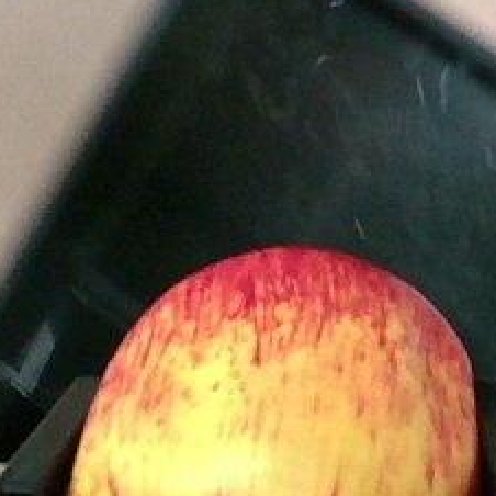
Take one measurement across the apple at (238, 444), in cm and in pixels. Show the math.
Real size ≈ 6.0 cm
Edges: (77, 444), (479, 444)
Size in pixels = 479 − 77 = 402 px
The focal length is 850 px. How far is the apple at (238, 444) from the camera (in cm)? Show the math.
Depth = focal length × real size / size in pixels = 850 × 6.0 / 402 = 12.7 cm
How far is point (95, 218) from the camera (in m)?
0.34
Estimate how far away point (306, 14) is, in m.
0.32
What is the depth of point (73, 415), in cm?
14.0
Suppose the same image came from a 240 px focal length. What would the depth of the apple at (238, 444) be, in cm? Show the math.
Depth = focal length × real size / size in pixels = 240 × 6.0 / 402 = 3.6 cm
